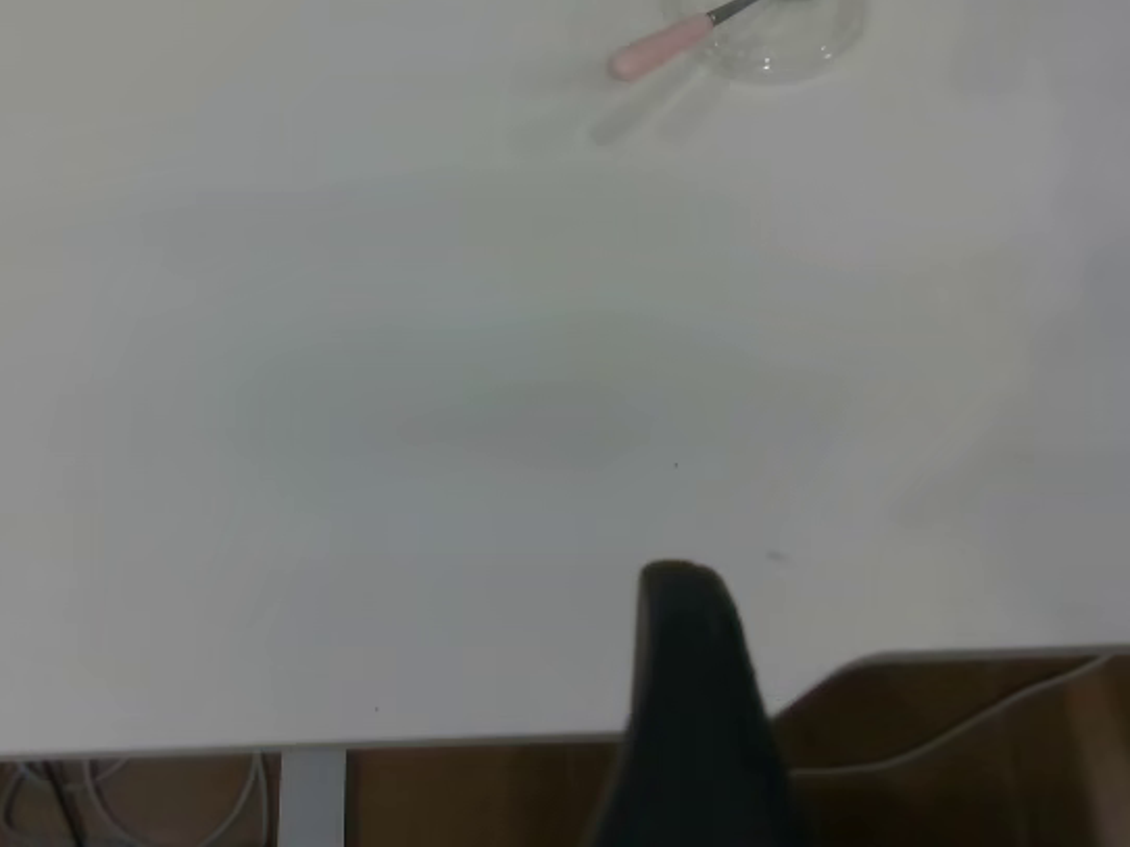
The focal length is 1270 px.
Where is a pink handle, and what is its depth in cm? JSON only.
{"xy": [651, 53], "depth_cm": 56.4}
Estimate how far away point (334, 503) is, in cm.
48.3
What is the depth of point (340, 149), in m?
0.551
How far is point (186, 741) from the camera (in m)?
0.451
